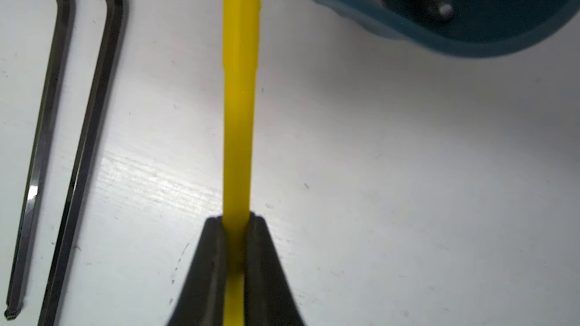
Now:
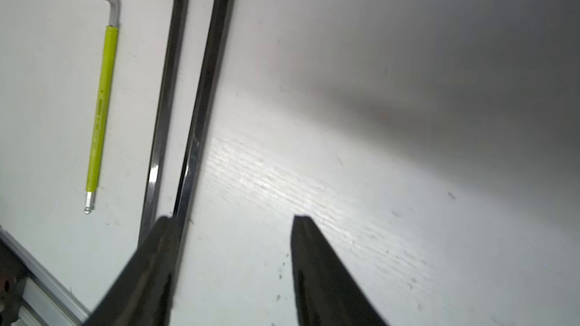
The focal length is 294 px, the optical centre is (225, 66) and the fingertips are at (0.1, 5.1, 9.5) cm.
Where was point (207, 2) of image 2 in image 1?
[98, 18]
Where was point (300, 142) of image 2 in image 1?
[191, 155]
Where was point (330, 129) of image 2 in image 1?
[219, 142]
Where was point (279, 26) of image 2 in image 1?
[173, 48]
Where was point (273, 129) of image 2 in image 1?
[166, 145]
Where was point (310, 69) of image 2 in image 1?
[202, 89]
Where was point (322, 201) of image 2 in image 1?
[210, 205]
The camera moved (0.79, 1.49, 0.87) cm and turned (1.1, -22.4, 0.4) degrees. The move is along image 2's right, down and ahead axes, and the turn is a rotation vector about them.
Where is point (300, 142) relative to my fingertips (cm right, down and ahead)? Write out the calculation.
In image 1: (191, 155)
Lens distortion: small
Without the rotation = (191, 155) rotated by (-1.1, 22.4, -0.4) degrees = (309, 164)
Parallax in y = 164 - 142 = 22 px
Pixels from centre = 164 - 66 = 98 px
Depth = (focal length * move down - pixels from centre * move ahead) / parallax = (294 * 1.49 - 98 * 0.87) / 22 = (438.06 - 85.26) / 22 = 352.8 / 22 = 16.0 cm
Right of the camera ≈ 4.1 cm
Down from the camera ≈ 3.9 cm
From the fingertips = (right, down, depth) - fingertips = (4.1, 3.9, 16.0) - (0.1, 5.1, 9.5) = (4.0, -1.2, 6.5) cm
If I closed now, would that point be between the fingertips? no
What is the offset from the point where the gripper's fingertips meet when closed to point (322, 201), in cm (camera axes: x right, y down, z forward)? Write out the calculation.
In image 1: (210, 205)
Lens distortion: small
Without the rotation = (210, 205) rotated by (-1.1, 22.4, -0.4) degrees = (331, 220)
Parallax in y = 220 - 201 = 19 px
Pixels from centre = 220 - 66 = 154 px
Depth = (focal length * move down - pixels from centre * move ahead) / parallax = (294 * 1.49 - 154 * 0.87) / 19 = (438.06 - 133.98) / 19 = 304.08 / 19 = 16.0 cm
Right of the camera ≈ 5.3 cm
Down from the camera ≈ 6.9 cm
From the fingertips = (right, down, depth) - fingertips = (5.3, 6.9, 16.0) - (0.1, 5.1, 9.5) = (5.2, 1.8, 6.5) cm
If I closed now, would that point be between the fingertips? no
